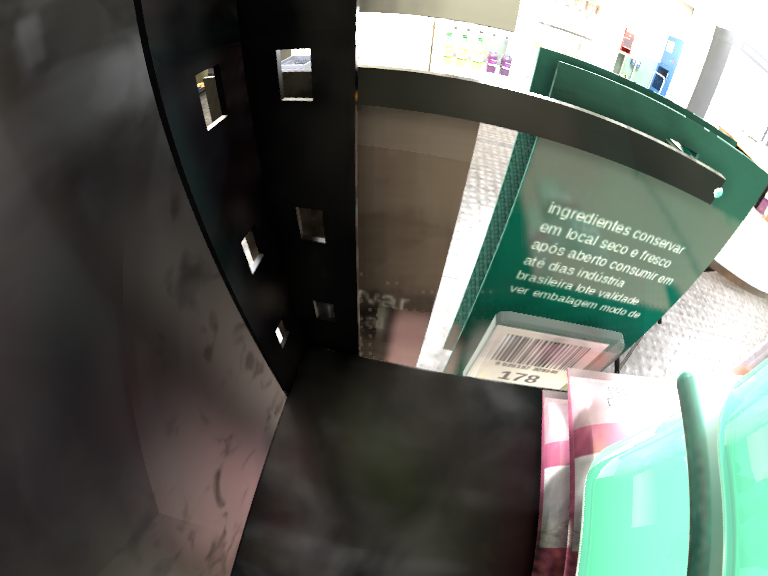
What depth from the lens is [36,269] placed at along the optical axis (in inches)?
2.07

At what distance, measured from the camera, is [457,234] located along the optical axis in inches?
59.89

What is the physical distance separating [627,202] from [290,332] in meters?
0.15

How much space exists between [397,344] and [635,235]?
148mm

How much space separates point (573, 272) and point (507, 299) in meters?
0.04

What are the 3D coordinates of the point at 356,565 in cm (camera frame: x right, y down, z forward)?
(-1.1, 11.6, 10.5)

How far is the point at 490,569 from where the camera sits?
103mm

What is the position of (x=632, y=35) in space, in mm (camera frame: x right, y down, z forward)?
(4720, -4796, 3719)

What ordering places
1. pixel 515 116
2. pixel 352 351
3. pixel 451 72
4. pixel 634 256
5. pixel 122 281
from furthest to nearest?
1. pixel 451 72
2. pixel 352 351
3. pixel 634 256
4. pixel 122 281
5. pixel 515 116

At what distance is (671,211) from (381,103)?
118 millimetres

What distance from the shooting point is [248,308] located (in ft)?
0.34

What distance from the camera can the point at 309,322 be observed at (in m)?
0.16

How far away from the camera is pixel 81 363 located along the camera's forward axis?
0.07 m

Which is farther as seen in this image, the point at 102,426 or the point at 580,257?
the point at 580,257

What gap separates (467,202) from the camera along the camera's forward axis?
1.69 metres

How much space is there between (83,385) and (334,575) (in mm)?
120

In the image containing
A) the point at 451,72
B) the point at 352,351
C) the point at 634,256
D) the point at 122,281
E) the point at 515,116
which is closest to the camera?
the point at 515,116

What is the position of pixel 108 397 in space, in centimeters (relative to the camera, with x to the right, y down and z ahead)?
(-9.6, 3.8, 8.4)

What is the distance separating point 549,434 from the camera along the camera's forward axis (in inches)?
5.03

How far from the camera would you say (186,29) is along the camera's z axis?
0.04 metres

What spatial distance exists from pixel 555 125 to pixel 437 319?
1174mm

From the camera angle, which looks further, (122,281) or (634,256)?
(634,256)

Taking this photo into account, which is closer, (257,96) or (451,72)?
(257,96)
